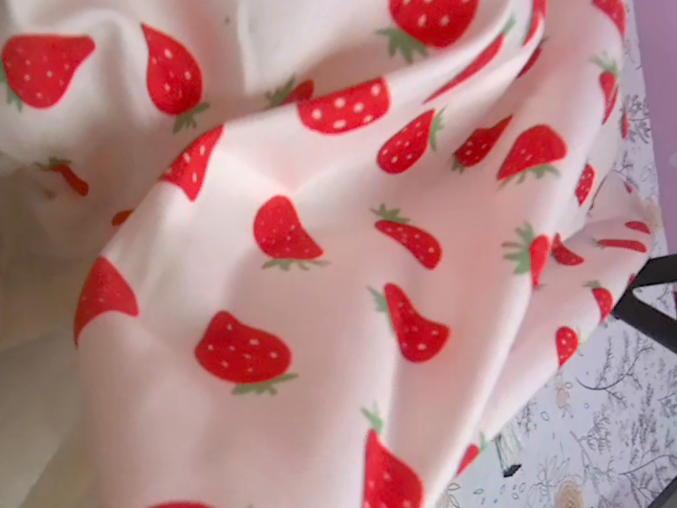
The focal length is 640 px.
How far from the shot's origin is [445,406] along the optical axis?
0.356 ft

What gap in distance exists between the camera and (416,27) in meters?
0.13

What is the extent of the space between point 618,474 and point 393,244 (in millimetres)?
401

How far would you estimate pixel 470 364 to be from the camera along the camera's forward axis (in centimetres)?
11.4

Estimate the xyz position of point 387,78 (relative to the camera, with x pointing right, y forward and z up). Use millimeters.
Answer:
(8, 131, 30)

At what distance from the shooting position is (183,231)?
10.2cm

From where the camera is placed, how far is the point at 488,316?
121 mm

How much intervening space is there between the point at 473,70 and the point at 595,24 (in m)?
0.04

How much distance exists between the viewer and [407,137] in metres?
0.14

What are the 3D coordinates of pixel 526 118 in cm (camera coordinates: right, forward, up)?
(3.7, 15.1, 2.6)

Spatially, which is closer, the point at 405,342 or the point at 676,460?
the point at 405,342

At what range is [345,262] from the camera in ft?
0.39

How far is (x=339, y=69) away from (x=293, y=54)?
0.034 ft

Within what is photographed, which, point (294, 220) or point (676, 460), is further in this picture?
point (676, 460)

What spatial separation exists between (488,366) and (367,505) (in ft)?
0.12

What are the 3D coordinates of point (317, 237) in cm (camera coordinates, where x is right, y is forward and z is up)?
(-0.5, 12.1, 0.2)

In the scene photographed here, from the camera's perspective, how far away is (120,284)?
95 mm

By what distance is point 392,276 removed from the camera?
0.399 feet

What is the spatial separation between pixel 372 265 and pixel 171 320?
4.1cm

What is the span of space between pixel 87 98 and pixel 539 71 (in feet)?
0.33
